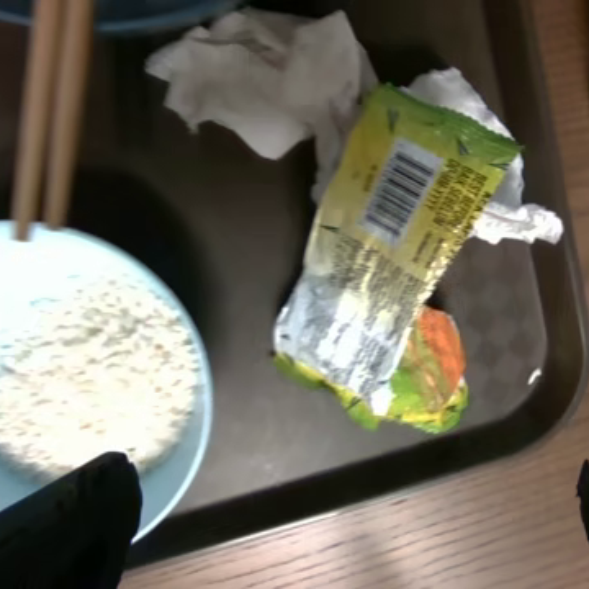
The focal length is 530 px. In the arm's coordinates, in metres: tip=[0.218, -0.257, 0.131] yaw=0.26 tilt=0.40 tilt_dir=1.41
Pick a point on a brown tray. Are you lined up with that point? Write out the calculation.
Brown tray: pixel (197, 205)
Where the gripper would land: (306, 355)
Gap right in the image ≈ -0.043 m
Gap up in the image ≈ 0.059 m
Image right, in the arm's axes = (cos(yaw), sin(yaw)) = (cos(0.26), sin(0.26)) = (0.966, 0.257)
Image up, in the arm's axes = (-sin(yaw), cos(yaw)) = (-0.257, 0.966)
Move = gap right · image right + gap up · image up = -0.043 · (0.966, 0.257) + 0.059 · (-0.257, 0.966) = (-0.057, 0.046) m
New position = tip + move = (0.218, -0.257) + (-0.057, 0.046) = (0.161, -0.211) m
Distance to move = √((-0.057)² + 0.046²) = 0.073 m
Lined up (within 0.02 m)? 0.073 ≥ 0.02, so no
